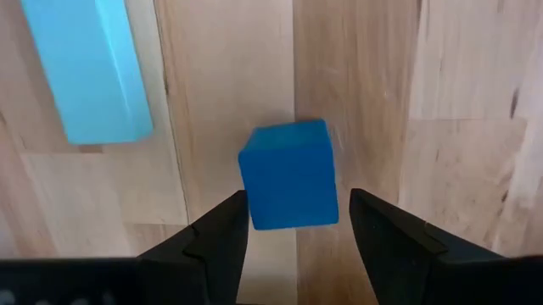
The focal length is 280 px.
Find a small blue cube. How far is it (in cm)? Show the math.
Location: (285, 160)
Edge pixels: (243, 180), (333, 171)
Apparent size = sqrt((333 - 243)^2 + (180 - 171)^2) = 90 px
True size: about 3.1 cm
Depth = focal length * true size / apparent size = 280 * 3.1 / 90 = 9.6 cm
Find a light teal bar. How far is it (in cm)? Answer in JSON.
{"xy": [80, 28], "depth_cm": 9.4}
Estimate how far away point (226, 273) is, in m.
0.075
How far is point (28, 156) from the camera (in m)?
0.135
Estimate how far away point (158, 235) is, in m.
0.146
